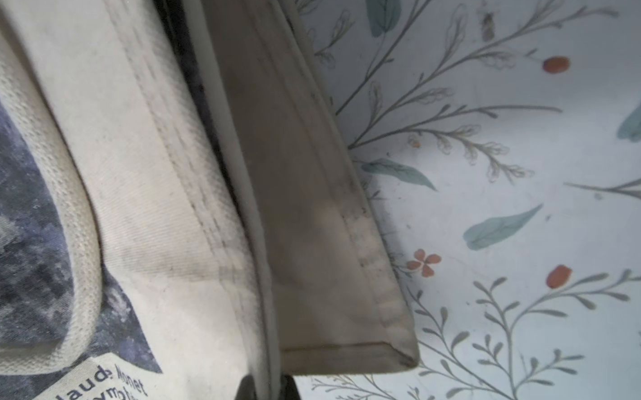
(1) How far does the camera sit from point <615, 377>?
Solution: Around 0.162m
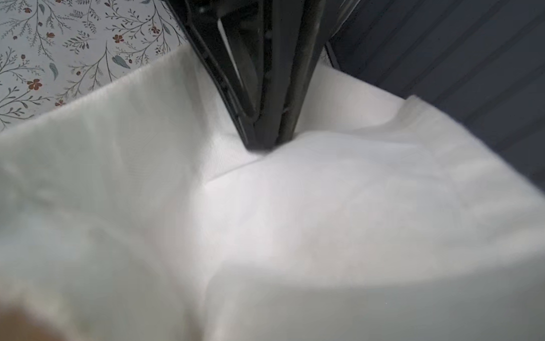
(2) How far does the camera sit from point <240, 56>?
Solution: Around 0.142m
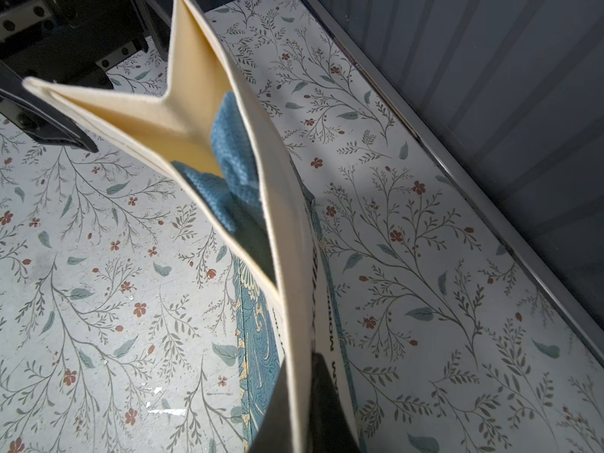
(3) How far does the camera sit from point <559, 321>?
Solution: Around 0.278m
